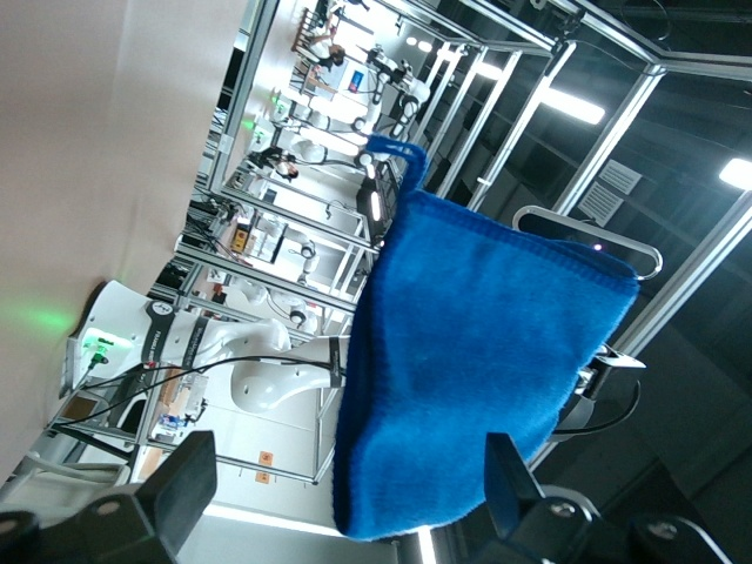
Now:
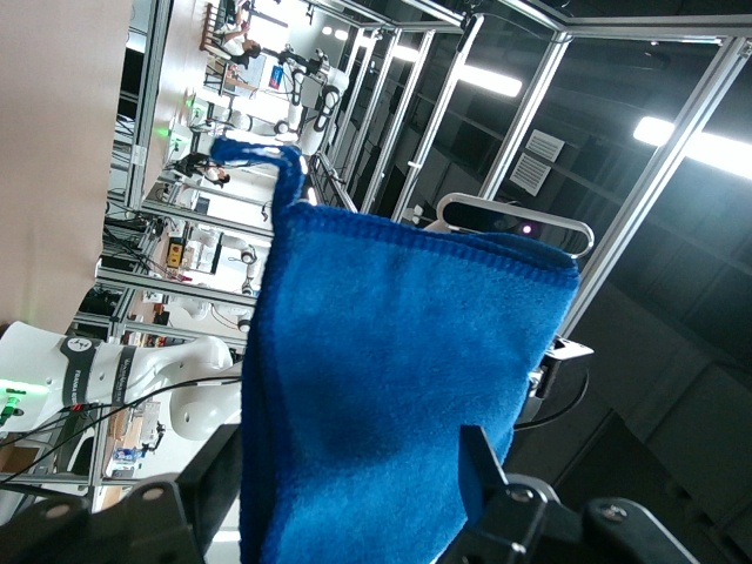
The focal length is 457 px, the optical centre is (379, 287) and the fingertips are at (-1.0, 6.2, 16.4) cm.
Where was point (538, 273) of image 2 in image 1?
[601, 277]
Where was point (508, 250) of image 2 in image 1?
[577, 255]
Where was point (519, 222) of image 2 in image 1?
[591, 239]
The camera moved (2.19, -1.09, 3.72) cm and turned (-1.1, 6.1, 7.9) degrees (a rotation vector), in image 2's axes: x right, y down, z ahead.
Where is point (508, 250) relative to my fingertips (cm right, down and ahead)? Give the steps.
Same point in image 1: (577, 255)
Lens distortion: too large to triangulate
Depth by eye ~ 16.5 cm
Right of the camera = (x - centre x) * depth / focal length = (508 - 379) * 16.5 / 457 = 4.7 cm
Down from the camera = (y - centre y) * depth / focal length = (250 - 287) * 16.5 / 457 = -1.3 cm
Offset = (right, down, depth) - fingertips = (4.7, -1.3, 16.5) - (-1.0, 6.2, 16.4) = (5.7, -7.5, 0.1) cm
Between the fingers? no
